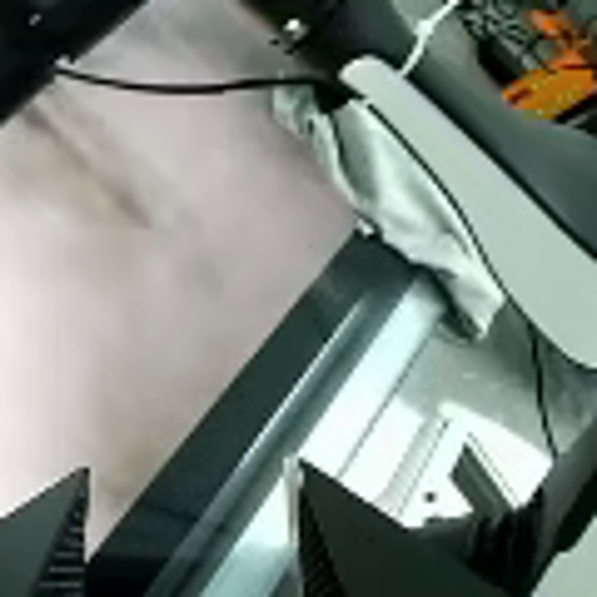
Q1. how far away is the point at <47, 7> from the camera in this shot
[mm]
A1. About 453 millimetres

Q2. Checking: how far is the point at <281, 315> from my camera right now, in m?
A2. About 0.899 metres

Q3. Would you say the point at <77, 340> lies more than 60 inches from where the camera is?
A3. No

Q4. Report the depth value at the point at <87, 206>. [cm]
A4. About 78.3 centimetres

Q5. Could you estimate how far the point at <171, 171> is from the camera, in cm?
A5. About 86.2 centimetres

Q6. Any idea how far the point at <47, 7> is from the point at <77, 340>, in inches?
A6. About 12.4 inches

